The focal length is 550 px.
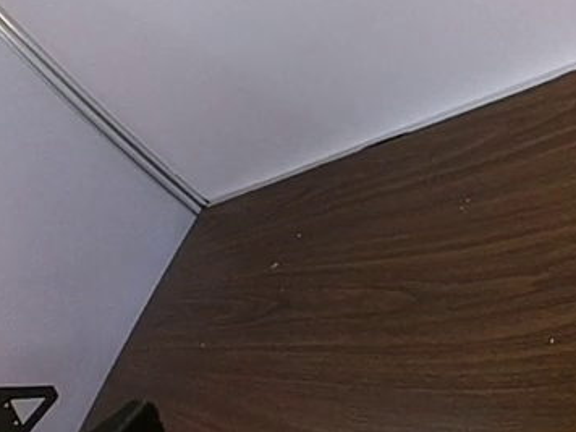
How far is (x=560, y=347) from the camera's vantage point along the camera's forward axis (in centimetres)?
32.1

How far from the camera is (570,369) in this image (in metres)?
0.30

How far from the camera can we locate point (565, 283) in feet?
1.14

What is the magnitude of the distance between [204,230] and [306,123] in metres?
0.31

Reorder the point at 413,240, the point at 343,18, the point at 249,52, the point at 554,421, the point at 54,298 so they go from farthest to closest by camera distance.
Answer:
the point at 54,298 → the point at 249,52 → the point at 343,18 → the point at 413,240 → the point at 554,421

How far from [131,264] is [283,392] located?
570 millimetres

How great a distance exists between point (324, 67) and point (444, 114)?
0.16 meters

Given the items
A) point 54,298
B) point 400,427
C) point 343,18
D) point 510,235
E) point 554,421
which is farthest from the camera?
point 54,298

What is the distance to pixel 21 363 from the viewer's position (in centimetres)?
83.3

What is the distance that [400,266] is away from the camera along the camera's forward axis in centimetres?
50.3

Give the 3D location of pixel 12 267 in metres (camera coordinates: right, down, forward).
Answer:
(-0.471, 0.098, 0.861)

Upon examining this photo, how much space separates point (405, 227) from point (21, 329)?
26.47 inches

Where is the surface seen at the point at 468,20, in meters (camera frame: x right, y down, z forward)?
(0.186, -0.204, 0.525)

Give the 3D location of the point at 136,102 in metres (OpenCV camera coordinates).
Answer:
(-0.270, -0.191, 0.934)

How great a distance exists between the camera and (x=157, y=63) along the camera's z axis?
824 millimetres

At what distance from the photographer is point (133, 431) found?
94 millimetres

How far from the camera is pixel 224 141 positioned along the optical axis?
35.40 inches

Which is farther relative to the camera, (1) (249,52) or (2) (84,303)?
(2) (84,303)

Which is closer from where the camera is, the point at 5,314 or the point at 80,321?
the point at 5,314

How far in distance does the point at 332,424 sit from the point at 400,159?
32.3 centimetres

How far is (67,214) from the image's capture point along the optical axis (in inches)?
37.11

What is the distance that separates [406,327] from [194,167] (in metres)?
0.65

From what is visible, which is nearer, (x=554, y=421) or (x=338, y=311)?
(x=554, y=421)
